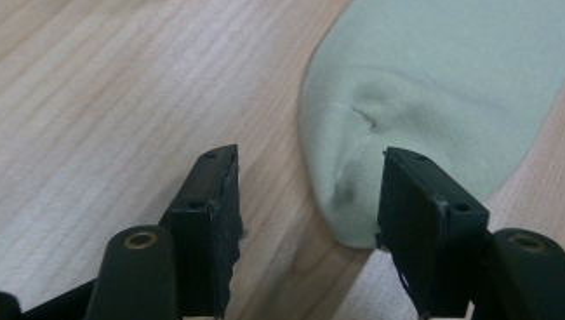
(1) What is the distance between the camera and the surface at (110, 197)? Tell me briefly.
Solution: Looks like 10.6 cm.
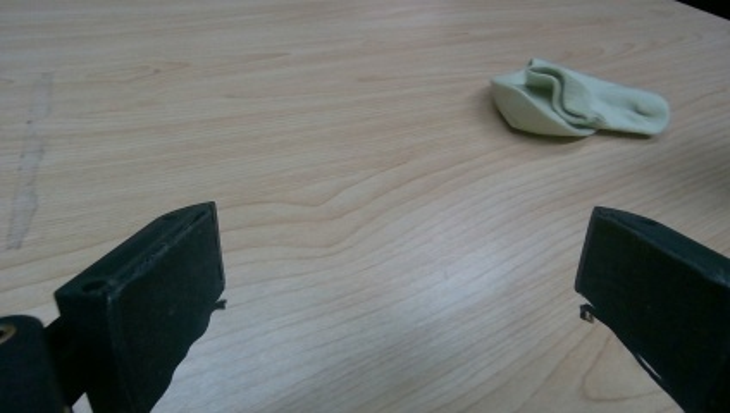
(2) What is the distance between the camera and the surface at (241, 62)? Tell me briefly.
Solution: Looks like 27.5 cm.
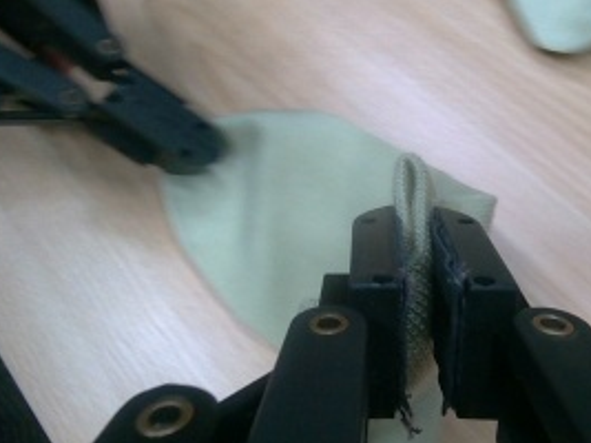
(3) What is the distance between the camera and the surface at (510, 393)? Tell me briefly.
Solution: Looks like 7.2 cm.
